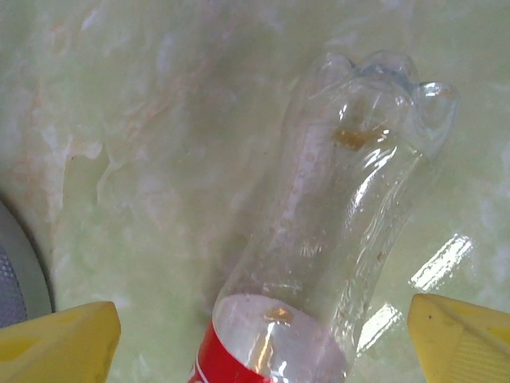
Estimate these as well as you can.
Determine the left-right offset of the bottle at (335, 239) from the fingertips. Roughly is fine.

4 centimetres to the right

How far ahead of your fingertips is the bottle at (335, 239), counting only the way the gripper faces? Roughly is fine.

6 centimetres

